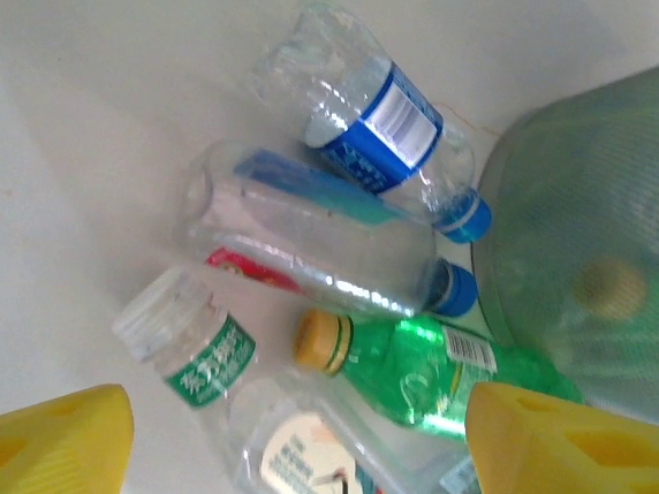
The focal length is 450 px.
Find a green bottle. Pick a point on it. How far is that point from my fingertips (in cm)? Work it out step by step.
Where the fingertips would meet: at (298, 407), depth ≈ 9.4 cm
Green bottle: at (417, 366), depth ≈ 22.0 cm
Forward = object depth - fingertip depth = 22.0 - 9.4 = 12.6 cm
Right of the fingertips ≈ 6.0 cm
Down from the fingertips ≈ 2.7 cm
Total distance = sqrt(forward^2 + right^2 + down^2) = sqrt(12.6^2 + 6.0^2 + 2.7^2) = 14.2 cm
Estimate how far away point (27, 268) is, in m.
0.19
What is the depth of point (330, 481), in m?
0.19
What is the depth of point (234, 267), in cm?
20.6
